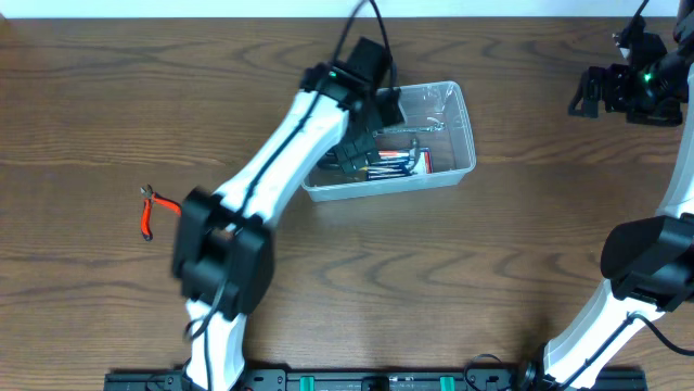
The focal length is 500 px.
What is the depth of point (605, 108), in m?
0.65
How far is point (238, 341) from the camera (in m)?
0.63
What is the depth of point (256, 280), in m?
0.50
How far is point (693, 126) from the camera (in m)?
0.49
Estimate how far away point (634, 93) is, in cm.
63.7
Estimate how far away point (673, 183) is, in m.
0.50
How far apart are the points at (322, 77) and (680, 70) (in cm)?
40.9
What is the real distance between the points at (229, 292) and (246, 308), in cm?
2.6
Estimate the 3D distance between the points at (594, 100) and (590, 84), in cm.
2.3
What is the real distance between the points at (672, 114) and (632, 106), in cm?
5.8
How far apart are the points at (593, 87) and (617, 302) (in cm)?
29.2
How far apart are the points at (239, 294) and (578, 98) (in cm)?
55.1
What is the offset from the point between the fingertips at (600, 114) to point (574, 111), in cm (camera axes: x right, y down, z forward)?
-5.2, 0.0, -2.7
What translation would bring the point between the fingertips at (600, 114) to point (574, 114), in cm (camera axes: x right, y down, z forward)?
-5.3, 0.5, -2.8
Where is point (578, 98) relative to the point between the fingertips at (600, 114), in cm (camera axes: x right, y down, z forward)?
-4.9, -1.8, -3.3
